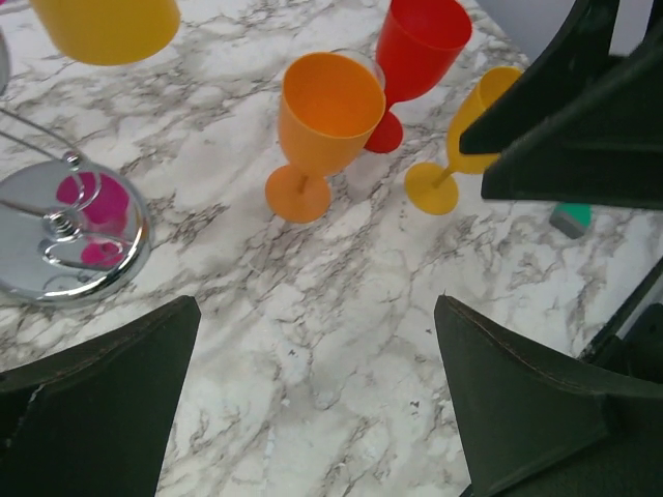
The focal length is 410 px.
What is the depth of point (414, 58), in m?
0.38
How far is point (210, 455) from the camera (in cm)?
35.6
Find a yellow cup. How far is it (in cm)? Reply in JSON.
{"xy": [95, 31], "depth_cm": 23.3}
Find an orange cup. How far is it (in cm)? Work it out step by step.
Pixel: (333, 98)
Opposite edges: (279, 115), (352, 159)
Size in pixels = √((352 - 279)² + (159 - 115)²) = 85 px
True size ≈ 6.9 cm
Distance from the camera = focal length × true size / size in pixels = 410 × 6.9 / 85 = 33.3 cm
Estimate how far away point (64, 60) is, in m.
0.45
